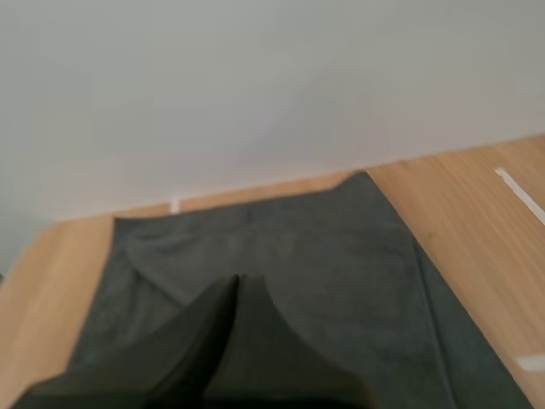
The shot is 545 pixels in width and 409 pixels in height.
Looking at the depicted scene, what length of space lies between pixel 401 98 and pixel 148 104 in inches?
12.38

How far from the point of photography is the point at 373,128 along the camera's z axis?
48.9cm

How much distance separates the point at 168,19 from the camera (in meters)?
0.373

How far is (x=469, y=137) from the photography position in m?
0.512

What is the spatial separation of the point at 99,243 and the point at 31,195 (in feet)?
0.410

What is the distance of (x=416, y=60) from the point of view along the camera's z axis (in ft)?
1.404

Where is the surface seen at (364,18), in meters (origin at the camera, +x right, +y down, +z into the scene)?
(0.100, -0.203, 0.389)

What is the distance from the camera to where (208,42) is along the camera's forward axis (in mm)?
393

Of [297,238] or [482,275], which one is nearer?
[482,275]

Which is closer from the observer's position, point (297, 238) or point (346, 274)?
point (346, 274)

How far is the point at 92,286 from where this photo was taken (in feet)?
1.464

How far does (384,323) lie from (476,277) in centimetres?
11.3

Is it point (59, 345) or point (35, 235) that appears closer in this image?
point (59, 345)

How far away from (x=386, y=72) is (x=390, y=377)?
33.3 cm

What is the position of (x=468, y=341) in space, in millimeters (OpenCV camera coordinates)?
(173, 121, 321)

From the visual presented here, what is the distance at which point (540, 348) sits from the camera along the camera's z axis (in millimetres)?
312

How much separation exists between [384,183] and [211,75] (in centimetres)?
26.4

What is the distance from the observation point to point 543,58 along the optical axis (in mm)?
441

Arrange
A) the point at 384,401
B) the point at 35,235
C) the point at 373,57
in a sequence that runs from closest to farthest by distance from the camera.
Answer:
1. the point at 384,401
2. the point at 373,57
3. the point at 35,235

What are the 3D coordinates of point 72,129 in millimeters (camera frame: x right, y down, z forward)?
(-247, -92, 451)

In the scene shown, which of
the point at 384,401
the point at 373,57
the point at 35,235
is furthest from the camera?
the point at 35,235

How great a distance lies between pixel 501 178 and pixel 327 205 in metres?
0.228

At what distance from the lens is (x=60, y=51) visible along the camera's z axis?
0.385 m
